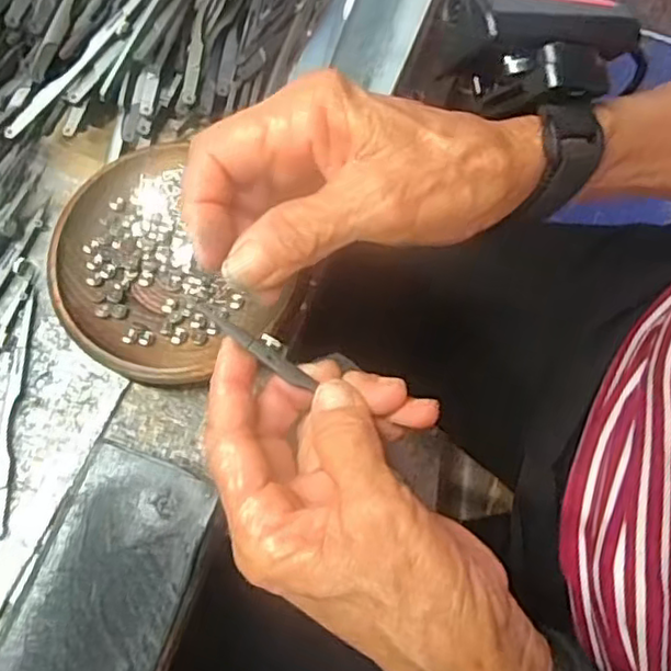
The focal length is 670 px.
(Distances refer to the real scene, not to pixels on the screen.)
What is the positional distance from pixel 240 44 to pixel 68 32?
8.3 cm

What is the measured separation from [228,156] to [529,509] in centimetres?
26.4

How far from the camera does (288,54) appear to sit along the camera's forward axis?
0.338 m

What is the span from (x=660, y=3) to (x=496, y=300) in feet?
3.590

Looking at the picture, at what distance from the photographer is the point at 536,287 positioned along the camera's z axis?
41.9cm

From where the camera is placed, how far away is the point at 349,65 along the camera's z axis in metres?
0.346

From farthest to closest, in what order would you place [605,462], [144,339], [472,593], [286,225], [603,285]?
[603,285]
[605,462]
[144,339]
[286,225]
[472,593]

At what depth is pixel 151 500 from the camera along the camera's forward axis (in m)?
0.268

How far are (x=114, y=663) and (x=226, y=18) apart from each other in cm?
29.8

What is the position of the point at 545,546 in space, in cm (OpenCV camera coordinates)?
(10.9, 11.0, 37.4)

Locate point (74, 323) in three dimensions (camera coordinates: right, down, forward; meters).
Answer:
(-0.113, -0.005, 0.282)

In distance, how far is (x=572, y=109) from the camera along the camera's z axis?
24.4 cm

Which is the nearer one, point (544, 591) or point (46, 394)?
point (46, 394)

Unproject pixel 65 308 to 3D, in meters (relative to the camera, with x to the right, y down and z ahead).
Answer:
(-0.118, -0.012, 0.283)

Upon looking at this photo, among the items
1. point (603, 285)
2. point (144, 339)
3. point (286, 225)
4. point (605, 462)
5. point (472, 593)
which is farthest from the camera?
point (603, 285)

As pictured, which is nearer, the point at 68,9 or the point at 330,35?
the point at 68,9

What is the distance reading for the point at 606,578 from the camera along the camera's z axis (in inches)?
12.71

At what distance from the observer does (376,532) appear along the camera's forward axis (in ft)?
0.645

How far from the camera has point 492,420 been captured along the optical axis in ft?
1.323

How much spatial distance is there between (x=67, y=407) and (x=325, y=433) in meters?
0.129

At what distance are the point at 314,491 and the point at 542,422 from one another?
0.195 meters

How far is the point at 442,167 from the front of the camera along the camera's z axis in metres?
0.217

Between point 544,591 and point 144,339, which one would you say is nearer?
point 144,339
